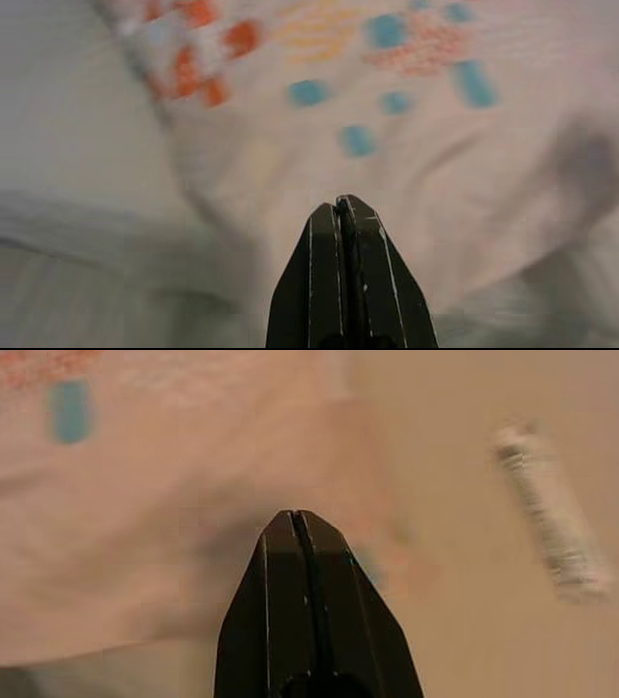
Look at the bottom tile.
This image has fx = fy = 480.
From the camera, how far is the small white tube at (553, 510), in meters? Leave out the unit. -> 0.386
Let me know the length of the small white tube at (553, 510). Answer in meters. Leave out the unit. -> 0.153
